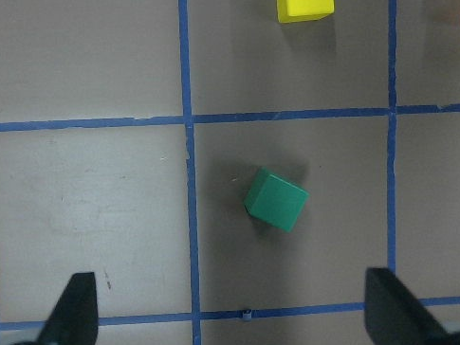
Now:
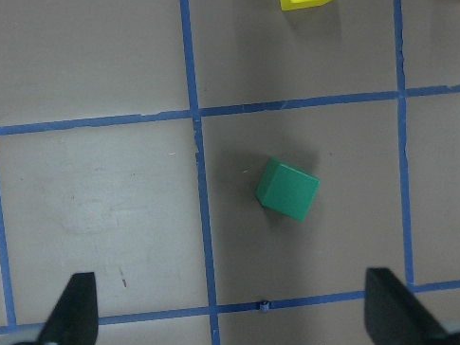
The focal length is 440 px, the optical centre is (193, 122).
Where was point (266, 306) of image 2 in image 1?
[249, 315]
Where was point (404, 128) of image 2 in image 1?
[393, 145]
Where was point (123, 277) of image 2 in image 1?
[108, 279]
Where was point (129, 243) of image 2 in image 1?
[116, 245]
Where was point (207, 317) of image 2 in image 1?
[189, 323]
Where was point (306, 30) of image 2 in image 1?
[302, 44]
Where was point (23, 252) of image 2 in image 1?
[8, 250]
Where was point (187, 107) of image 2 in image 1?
[180, 113]
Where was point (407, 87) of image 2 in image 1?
[398, 105]
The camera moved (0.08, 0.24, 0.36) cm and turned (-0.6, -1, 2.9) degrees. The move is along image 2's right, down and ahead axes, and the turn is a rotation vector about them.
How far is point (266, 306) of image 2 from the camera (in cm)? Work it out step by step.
Same point in image 1: (249, 315)
Lens distortion: small
With the camera's turn undone = (249, 315) rotated by (0.6, 1, -2.9) degrees = (266, 307)
Parallax in y = 307 - 306 = 1 px, too small to triangulate
Depth by eye ~ 52.7 cm
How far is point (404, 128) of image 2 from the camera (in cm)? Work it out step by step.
Same point in image 1: (393, 145)
Lens distortion: small
With the camera's turn undone = (393, 145) rotated by (0.6, 1, -2.9) degrees = (403, 130)
Parallax in y = 130 - 128 = 2 px, too small to triangulate
Depth by eye ~ 51.6 cm
